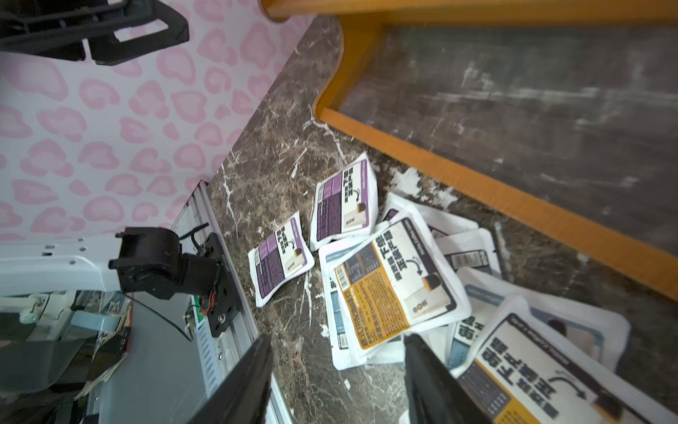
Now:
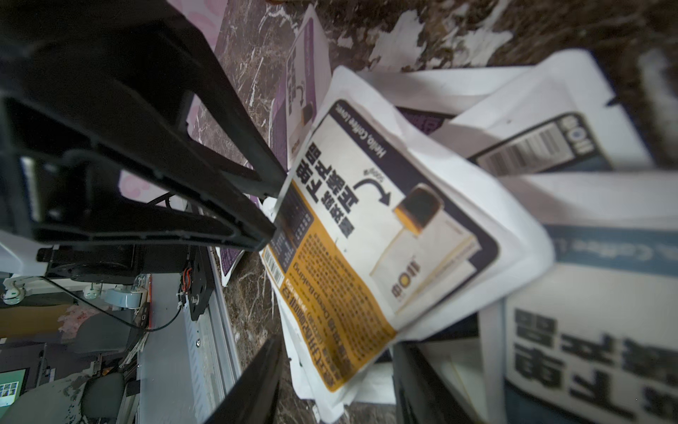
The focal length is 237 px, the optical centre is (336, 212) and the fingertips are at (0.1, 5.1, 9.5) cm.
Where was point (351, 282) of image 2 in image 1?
[393, 300]
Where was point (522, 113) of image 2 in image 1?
[469, 244]
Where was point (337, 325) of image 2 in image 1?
[378, 317]
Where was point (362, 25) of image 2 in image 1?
[386, 163]
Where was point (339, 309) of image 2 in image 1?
[381, 310]
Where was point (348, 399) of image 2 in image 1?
[370, 355]
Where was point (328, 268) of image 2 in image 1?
[381, 290]
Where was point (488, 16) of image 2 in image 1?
[448, 187]
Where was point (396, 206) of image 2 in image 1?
[423, 277]
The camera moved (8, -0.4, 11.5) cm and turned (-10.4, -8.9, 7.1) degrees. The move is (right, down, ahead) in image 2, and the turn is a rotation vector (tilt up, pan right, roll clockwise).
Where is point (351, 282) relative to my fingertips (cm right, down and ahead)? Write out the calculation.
Match in image 1: (393, 300)
Lens distortion: small
Corrected for the turn = (393, 300) rotated by (10.4, 8.9, -7.1) degrees = (438, 247)
Parallax in x = 438 - 351 = 87 px
Pixels from centre = 438 - 336 = 102 px
Depth = (focal length * move right - pixels from centre * move ahead) / parallax = (237 * 8 - 102 * 11.5) / 87 = (1896 - 1173) / 87 = 723 / 87 = 8.3 cm
Right of the camera: about 0.5 cm
Down from the camera: about 2.3 cm
From the fingertips = (right, down, depth) - fingertips = (0.5, 2.3, 8.3) - (0.1, 5.1, 9.5) = (0.4, -2.8, -1.2) cm
If I closed now, would that point be between the fingertips? no
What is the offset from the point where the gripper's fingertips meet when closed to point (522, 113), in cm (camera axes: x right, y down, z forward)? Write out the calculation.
Match in image 1: (469, 244)
Lens distortion: small, but non-square pixels can throw off triangulation
Depth: about 7.8 cm
Right of the camera: about 6.1 cm
Down from the camera: about -3.0 cm
From the fingertips = (right, down, depth) - fingertips = (6.1, -3.0, 7.8) - (0.1, 5.1, 9.5) = (6.0, -8.1, -1.7) cm
If I closed now, would that point be between the fingertips? no
